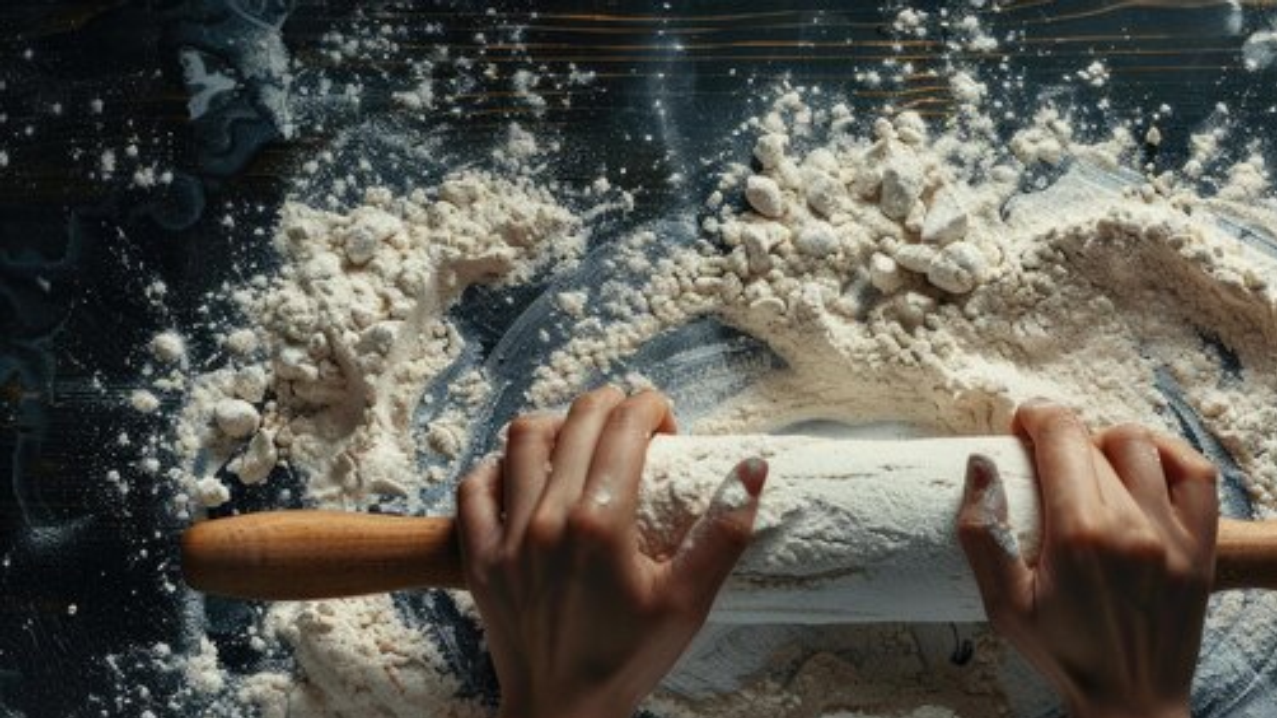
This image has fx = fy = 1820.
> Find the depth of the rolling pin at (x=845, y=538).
around 61.9 centimetres
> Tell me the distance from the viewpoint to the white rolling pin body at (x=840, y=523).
around 61.8 centimetres
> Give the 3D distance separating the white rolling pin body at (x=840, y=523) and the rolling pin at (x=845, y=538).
around 0.5 centimetres
